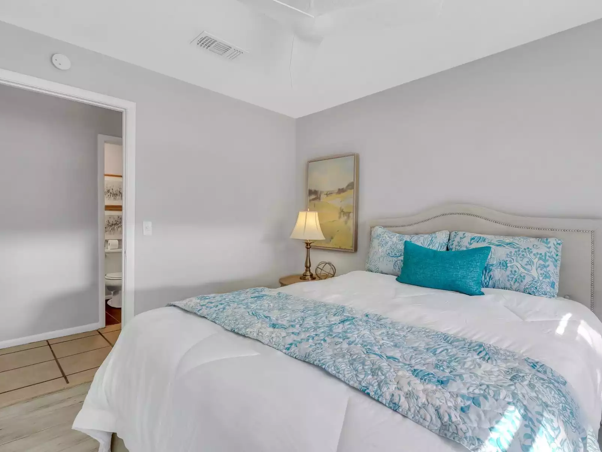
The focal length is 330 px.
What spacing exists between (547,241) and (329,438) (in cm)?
186

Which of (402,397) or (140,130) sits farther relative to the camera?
(140,130)

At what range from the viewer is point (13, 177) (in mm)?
2874

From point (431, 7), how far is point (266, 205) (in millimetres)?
2356

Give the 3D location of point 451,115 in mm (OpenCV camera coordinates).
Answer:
(1179, -863, 2526)

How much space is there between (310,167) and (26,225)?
2679mm

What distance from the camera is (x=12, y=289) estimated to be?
9.38 feet

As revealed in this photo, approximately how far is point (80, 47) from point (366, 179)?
7.99 feet

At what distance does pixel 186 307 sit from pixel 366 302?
892mm

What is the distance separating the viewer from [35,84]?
215 centimetres

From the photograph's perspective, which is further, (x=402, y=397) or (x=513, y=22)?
(x=513, y=22)

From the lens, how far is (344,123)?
328 cm

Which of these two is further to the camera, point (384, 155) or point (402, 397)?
point (384, 155)

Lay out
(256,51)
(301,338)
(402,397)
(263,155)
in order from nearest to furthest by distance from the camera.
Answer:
(402,397) < (301,338) < (256,51) < (263,155)

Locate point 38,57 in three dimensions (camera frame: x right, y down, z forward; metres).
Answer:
(-1.71, -1.10, 2.16)

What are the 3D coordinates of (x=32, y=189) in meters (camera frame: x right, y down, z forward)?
(-2.40, -0.33, 2.96)

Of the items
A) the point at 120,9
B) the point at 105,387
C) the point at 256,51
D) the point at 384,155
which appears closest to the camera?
the point at 105,387

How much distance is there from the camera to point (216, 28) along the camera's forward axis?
2.05m

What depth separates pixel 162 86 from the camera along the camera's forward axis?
8.87ft

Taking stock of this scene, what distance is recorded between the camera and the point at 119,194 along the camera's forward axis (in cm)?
433

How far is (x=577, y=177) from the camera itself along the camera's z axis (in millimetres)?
1954

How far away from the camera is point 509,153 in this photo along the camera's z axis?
2224 mm

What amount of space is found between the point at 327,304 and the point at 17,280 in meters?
2.91
